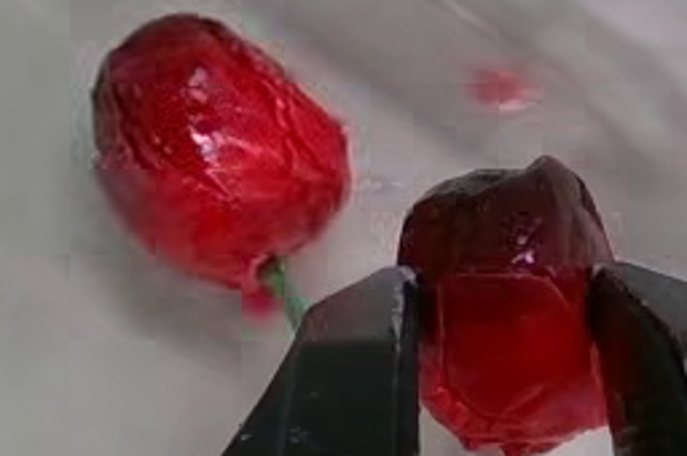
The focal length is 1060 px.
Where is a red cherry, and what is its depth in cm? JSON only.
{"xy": [218, 156], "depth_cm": 11.9}
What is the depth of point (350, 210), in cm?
15.0
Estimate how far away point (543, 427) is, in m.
0.104
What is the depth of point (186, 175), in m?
0.119
